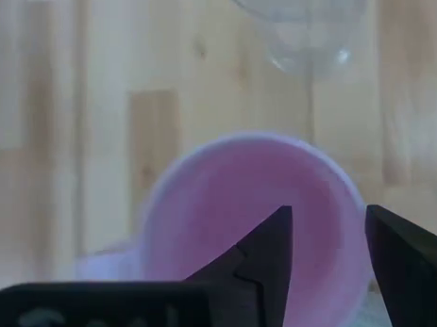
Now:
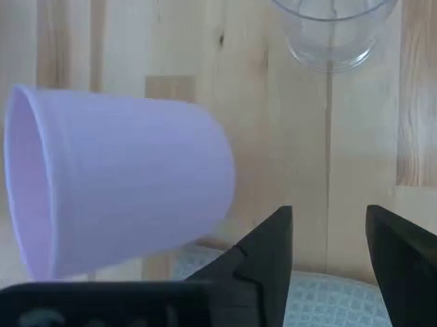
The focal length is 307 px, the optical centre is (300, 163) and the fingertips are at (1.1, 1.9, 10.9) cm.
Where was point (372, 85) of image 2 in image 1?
[354, 86]
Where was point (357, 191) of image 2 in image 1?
[346, 192]
